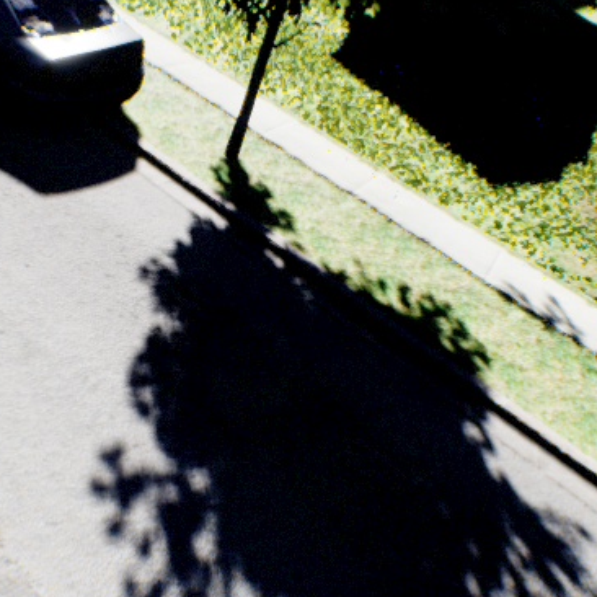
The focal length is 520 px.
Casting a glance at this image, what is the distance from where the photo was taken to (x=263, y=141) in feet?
27.3

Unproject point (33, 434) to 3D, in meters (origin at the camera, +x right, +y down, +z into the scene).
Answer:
(-2.06, 1.06, 3.76)

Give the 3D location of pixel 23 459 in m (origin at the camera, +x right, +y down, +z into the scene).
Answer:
(-2.06, 1.20, 3.61)

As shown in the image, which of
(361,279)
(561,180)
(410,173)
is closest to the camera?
(361,279)

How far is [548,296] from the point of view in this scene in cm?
822

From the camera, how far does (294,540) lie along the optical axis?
412 cm

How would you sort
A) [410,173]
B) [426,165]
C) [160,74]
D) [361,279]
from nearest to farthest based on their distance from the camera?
[361,279] → [160,74] → [410,173] → [426,165]

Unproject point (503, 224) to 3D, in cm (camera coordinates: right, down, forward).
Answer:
(336, -127, 962)

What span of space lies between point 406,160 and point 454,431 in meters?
5.84

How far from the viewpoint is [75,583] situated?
3.24 metres

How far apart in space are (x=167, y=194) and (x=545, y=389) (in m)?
5.09

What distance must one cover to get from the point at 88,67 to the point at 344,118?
215 inches

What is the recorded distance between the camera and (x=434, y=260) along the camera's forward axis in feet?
25.3

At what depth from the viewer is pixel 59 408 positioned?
399 centimetres

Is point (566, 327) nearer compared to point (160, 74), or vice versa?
point (566, 327)

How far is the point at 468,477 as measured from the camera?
17.5 ft

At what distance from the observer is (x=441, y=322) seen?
22.1ft

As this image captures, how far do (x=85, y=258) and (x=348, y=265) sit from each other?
3.26 m

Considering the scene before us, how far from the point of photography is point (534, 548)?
16.6 ft

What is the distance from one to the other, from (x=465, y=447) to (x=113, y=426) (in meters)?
3.51

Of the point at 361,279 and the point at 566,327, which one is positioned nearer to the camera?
the point at 361,279

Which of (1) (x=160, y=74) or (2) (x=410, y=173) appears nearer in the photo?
(1) (x=160, y=74)

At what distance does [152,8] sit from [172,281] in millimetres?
8139
